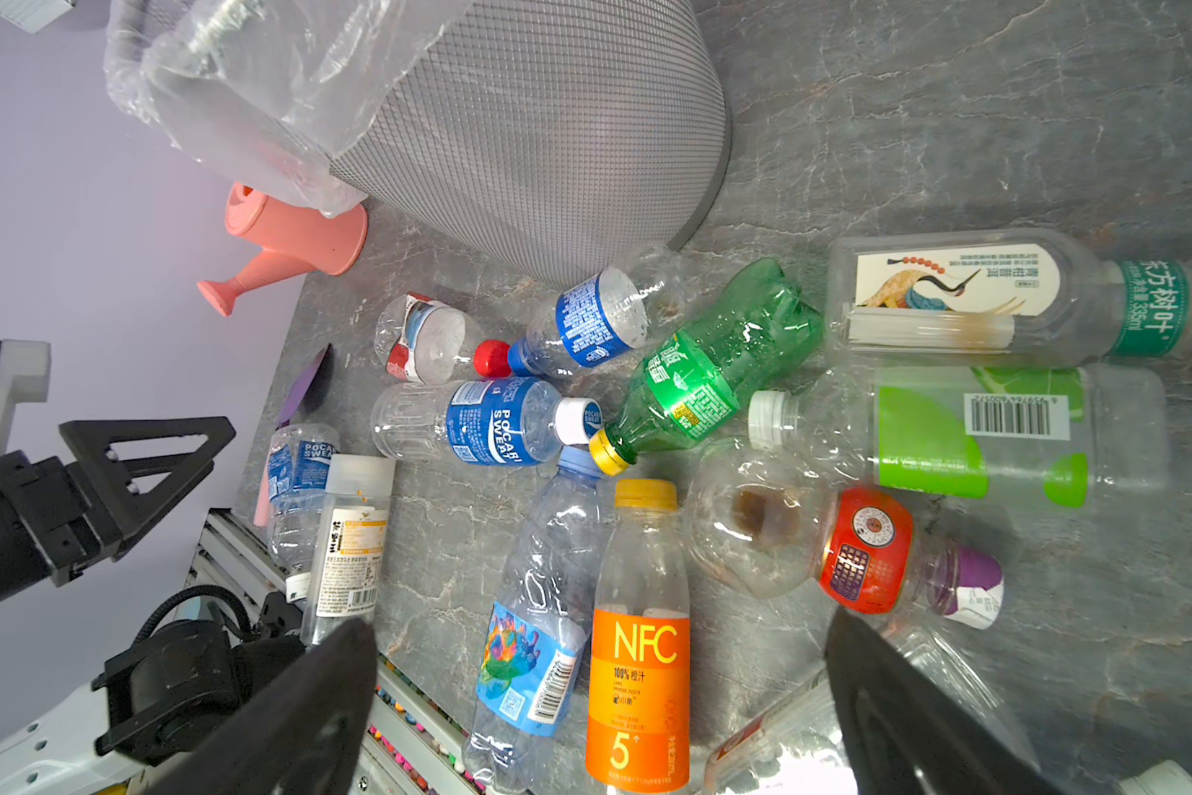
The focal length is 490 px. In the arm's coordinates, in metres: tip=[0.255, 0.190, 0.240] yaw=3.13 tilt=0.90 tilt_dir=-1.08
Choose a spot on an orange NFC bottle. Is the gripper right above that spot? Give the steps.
Orange NFC bottle: pixel (638, 648)
Spot straight below the gripper: (783, 571)
Offset right in the image ≈ -0.080 m
Offset up in the image ≈ -0.040 m
Image right, in the arm's axes = (cos(yaw), sin(yaw)) = (cos(3.13), sin(3.13)) = (-1.000, 0.012)
Image up, in the arm's axes = (-sin(yaw), cos(yaw)) = (-0.012, -1.000)
Move = offset right × image right + offset up × image up = -0.080 × (-1.000, 0.012) + (-0.040) × (-0.012, -1.000) = (0.080, 0.039) m
Target = tip + move = (0.255, 0.190) + (0.080, 0.039) = (0.335, 0.229) m
Distance to move = √(0.080² + 0.039²) = 0.089 m
Lined up (within 0.02 m)? 0.089 ≥ 0.02, so no
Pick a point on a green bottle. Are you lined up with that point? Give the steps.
Green bottle: pixel (711, 370)
Spot straight below the gripper: (783, 571)
Offset right in the image ≈ -0.028 m
Offset up in the image ≈ 0.100 m
Image right, in the arm's axes = (cos(yaw), sin(yaw)) = (cos(3.13), sin(3.13)) = (-1.000, 0.012)
Image up, in the arm's axes = (-sin(yaw), cos(yaw)) = (-0.012, -1.000)
Move = offset right × image right + offset up × image up = -0.028 × (-1.000, 0.012) + 0.100 × (-0.012, -1.000) = (0.027, -0.100) m
Target = tip + move = (0.255, 0.190) + (0.027, -0.100) = (0.282, 0.090) m
Distance to move = √(0.027² + (-0.100)²) = 0.104 m
Lined up (within 0.02 m)? 0.104 ≥ 0.02, so no
